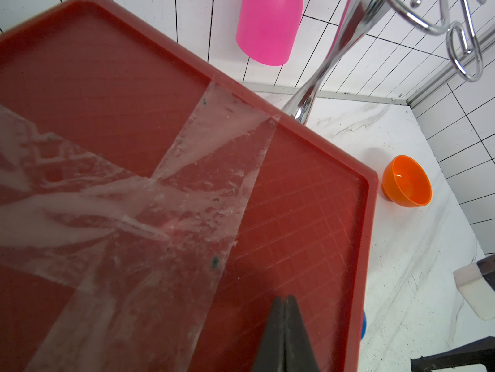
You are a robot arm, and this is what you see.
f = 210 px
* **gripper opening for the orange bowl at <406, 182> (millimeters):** 109
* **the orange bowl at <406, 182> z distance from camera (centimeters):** 47.2
